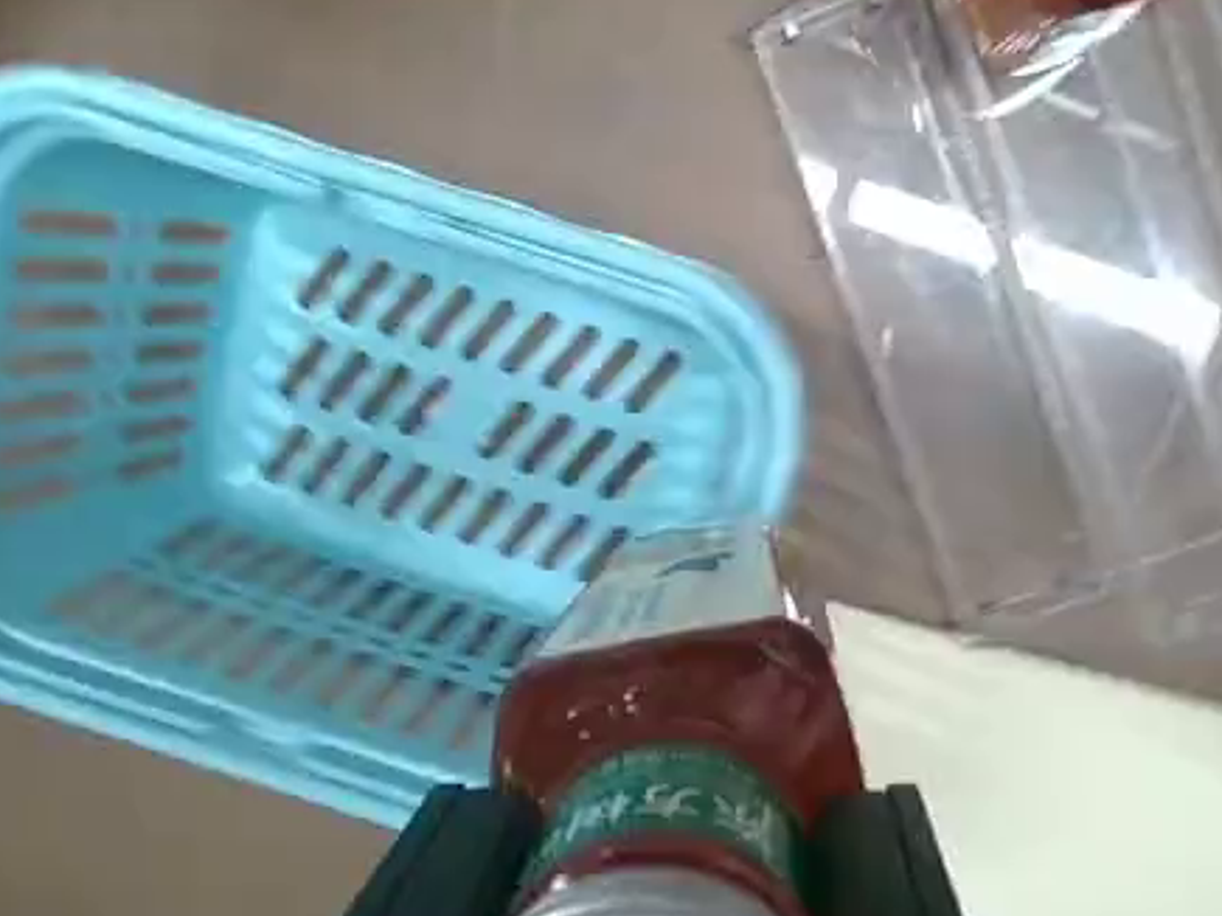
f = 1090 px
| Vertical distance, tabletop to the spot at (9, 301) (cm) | 15 |
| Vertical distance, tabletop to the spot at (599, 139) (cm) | 0 |
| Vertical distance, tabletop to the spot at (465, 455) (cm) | 0 |
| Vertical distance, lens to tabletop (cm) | 54 |
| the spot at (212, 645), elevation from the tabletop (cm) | 13 |
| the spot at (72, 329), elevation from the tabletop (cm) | 11 |
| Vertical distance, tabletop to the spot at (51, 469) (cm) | 11 |
